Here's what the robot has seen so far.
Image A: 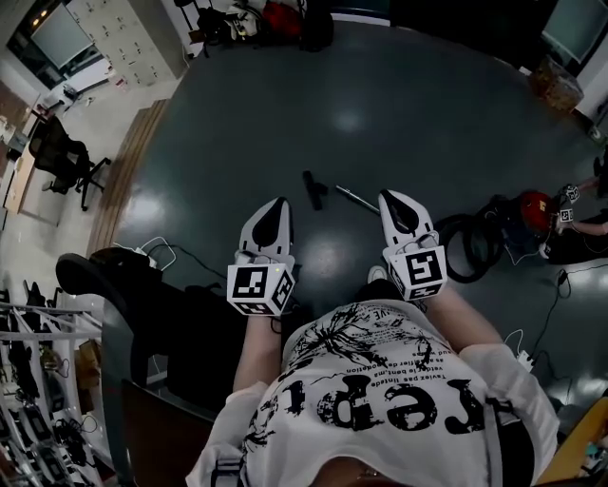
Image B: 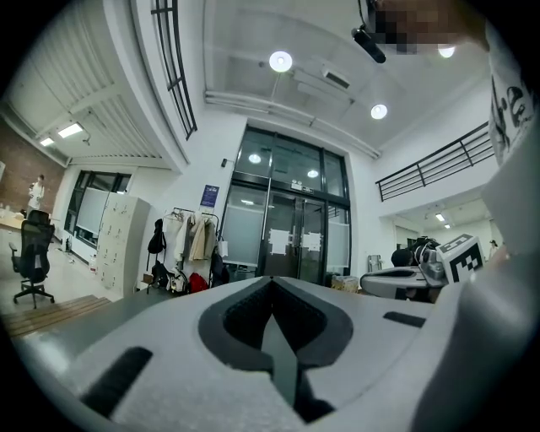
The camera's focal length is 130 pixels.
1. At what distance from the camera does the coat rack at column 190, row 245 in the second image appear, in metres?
1.93
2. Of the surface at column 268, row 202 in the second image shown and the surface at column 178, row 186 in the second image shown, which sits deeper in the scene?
surface at column 268, row 202 in the second image shown
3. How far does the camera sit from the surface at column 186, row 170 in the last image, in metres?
2.48
